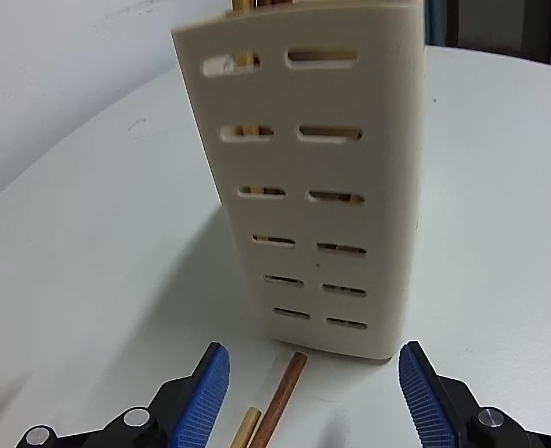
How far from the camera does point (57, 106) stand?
69.1 cm

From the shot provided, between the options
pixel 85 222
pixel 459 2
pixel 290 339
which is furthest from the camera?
pixel 459 2

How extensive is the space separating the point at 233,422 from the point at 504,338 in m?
0.139

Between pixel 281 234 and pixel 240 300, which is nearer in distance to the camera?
pixel 281 234

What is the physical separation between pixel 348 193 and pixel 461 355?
0.100 m

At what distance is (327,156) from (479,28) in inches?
135.72

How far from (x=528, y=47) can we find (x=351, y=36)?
3.501 m

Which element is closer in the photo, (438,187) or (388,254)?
(388,254)

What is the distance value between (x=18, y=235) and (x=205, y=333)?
30.9 cm

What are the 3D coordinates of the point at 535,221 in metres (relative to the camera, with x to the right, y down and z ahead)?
(0.182, -0.007, 0.205)

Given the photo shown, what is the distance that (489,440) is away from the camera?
58 mm

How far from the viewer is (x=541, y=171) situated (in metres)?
0.249

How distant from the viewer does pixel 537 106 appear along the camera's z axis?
36.5 cm

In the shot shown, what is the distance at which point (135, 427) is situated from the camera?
0.069m

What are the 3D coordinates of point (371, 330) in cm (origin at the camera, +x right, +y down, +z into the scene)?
(4.1, 4.6, 14.6)

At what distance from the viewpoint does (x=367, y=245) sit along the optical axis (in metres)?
0.125

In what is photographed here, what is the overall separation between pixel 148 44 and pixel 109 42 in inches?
5.26

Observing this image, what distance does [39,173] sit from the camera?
484mm

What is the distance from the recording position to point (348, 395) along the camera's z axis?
0.144 m

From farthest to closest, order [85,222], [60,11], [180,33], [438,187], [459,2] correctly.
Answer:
1. [459,2]
2. [60,11]
3. [85,222]
4. [438,187]
5. [180,33]

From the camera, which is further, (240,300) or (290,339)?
(240,300)

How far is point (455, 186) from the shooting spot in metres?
0.250

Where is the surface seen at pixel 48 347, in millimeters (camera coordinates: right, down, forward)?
(-160, 78, 199)
